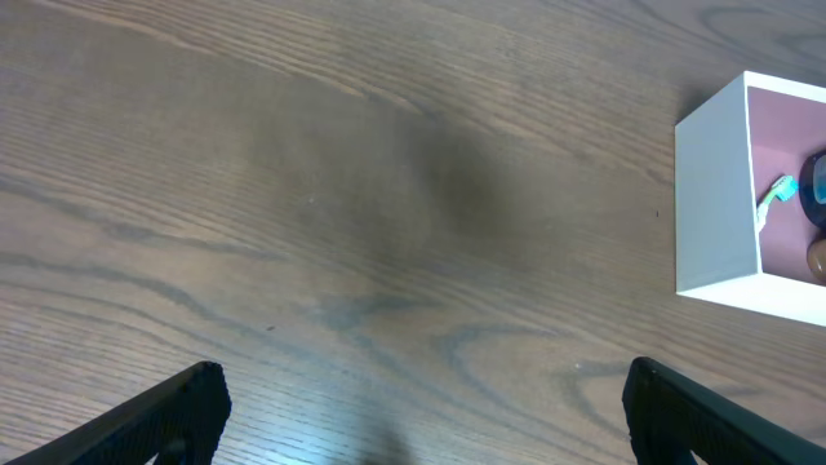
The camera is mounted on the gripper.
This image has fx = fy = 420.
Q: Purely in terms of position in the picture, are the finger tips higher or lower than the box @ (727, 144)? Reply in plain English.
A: In the picture, the finger tips appear lower than the box @ (727, 144).
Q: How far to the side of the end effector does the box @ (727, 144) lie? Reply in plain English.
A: Best guess: 10.7 inches to the right.
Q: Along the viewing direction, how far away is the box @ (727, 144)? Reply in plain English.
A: That's 14.4 inches.
